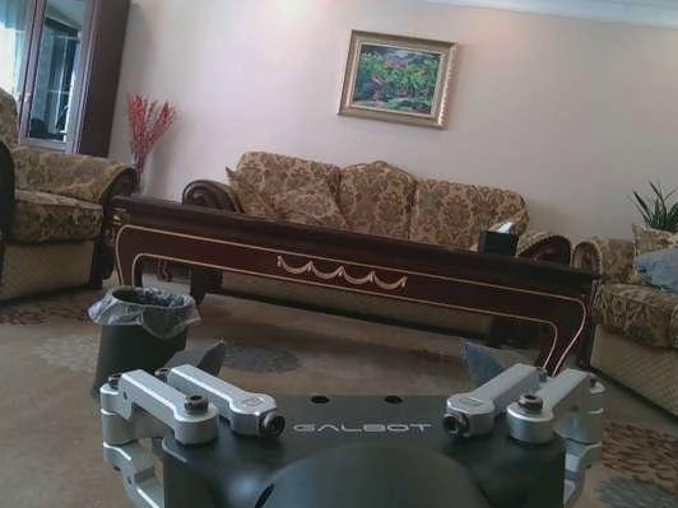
Q1. The table at pixel (353,271) or the patterned sofa at pixel (366,201): which one is farther away from the camera? Reply in plain English.
A1. The patterned sofa.

Q2. The trash bin at pixel (140,332) or point (627,378): which one is farther away from the camera? Reply in plain English.
A2. Point (627,378).

Q3. Point (27,334) or point (360,124): which one is farther away from the camera? Reply in plain English.
A3. Point (360,124).

Q4. Point (235,127) or point (61,204): which one is farther away from the camera? Reply in plain English.
A4. Point (235,127).

Q5. Point (151,126) or point (349,289): which one is farther away from the camera? Reply in plain English.
A5. Point (151,126).

Q6. Any idea how far point (61,204) is from the trash bin at pixel (140,332) (m)? Reply in plain English.
A6. I'd say 1.11 m.

